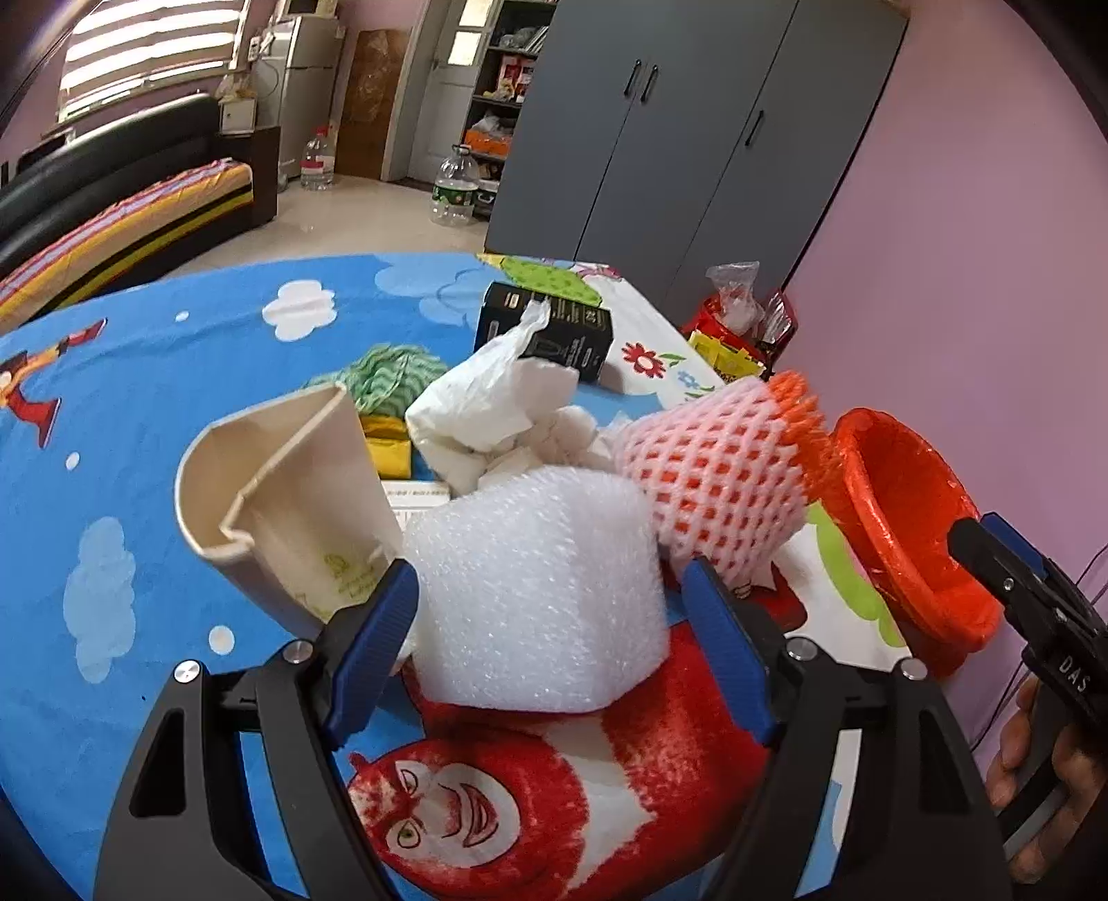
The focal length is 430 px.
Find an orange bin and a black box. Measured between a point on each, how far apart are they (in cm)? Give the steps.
Orange bin: pixel (894, 498), depth ≈ 38.5 cm
Black box: pixel (575, 339), depth ≈ 25.9 cm
Gap in the image plane ≈ 41.3 cm
Depth gap = 38.5 - 25.9 = 12.6 cm
Distance = √(gap in the image plane² + depth gap²) = √(41.3² + 12.6²) = 43.2 cm
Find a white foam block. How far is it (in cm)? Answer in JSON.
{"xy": [540, 583], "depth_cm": 10.9}
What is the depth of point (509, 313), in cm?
24.9
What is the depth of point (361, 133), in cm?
217.3
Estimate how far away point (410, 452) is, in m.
0.18
